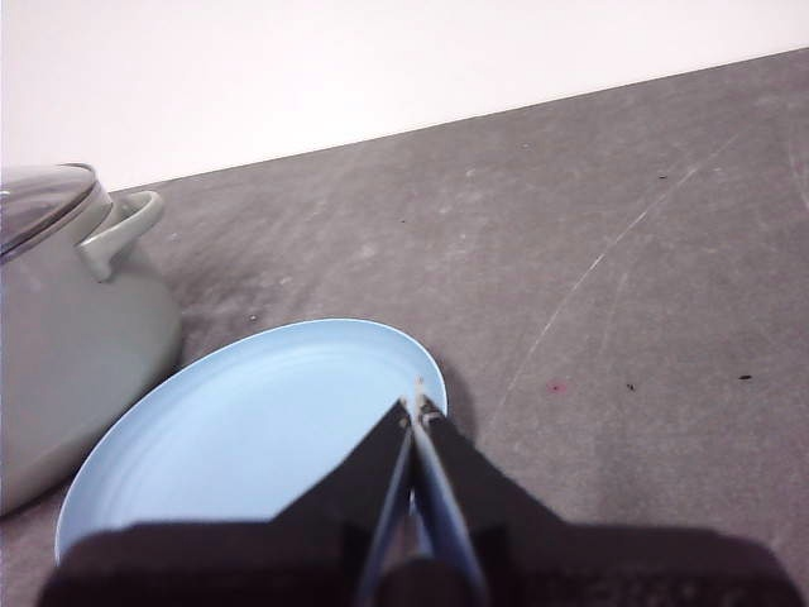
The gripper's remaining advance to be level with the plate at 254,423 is 6.6 inches.
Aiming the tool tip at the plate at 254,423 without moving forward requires 3.6 inches to the left and 4.5 inches down.
